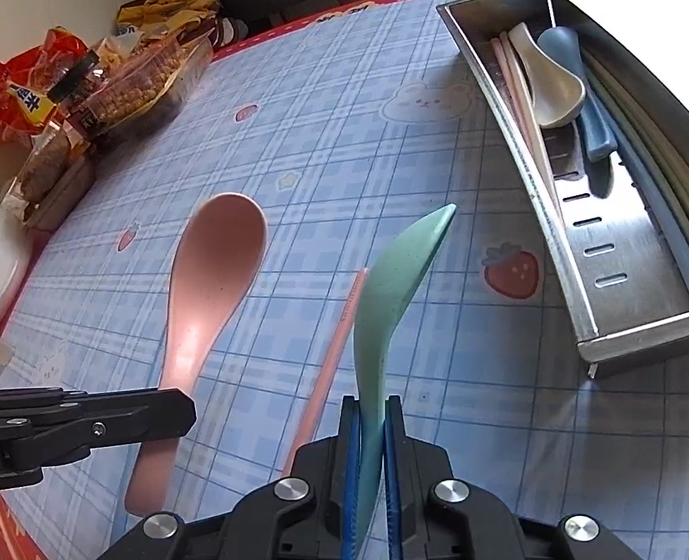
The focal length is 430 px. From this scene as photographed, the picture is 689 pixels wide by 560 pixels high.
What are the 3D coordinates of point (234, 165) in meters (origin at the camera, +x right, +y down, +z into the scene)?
(-0.090, -0.094, 0.331)

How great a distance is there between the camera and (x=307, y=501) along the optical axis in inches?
3.02

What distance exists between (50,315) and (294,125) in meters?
0.31

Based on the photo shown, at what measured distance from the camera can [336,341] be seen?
0.641ft

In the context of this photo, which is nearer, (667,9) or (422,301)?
(422,301)

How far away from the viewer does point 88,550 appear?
187mm

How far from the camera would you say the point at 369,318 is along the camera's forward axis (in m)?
0.13

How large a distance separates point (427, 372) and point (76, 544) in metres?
0.25

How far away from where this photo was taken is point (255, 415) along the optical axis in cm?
19.2

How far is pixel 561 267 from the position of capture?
12.2 cm

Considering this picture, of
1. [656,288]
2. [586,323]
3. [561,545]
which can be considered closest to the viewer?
[561,545]

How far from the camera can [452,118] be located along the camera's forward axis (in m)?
0.25

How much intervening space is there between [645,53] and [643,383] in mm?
244

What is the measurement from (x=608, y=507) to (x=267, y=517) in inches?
4.54

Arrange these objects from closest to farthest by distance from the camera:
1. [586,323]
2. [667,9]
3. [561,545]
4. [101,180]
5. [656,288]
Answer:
[561,545] → [586,323] → [656,288] → [667,9] → [101,180]

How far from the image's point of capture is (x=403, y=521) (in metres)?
0.07

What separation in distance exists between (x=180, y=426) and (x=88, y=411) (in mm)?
37

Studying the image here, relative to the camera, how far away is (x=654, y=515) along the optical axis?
9.8cm

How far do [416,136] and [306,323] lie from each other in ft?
0.44

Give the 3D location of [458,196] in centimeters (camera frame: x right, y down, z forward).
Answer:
(5.9, -4.4, 21.2)

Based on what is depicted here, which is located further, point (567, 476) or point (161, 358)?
point (161, 358)

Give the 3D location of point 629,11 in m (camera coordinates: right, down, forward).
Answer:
(0.239, -0.237, 0.248)

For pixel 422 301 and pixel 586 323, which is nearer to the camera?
pixel 586 323
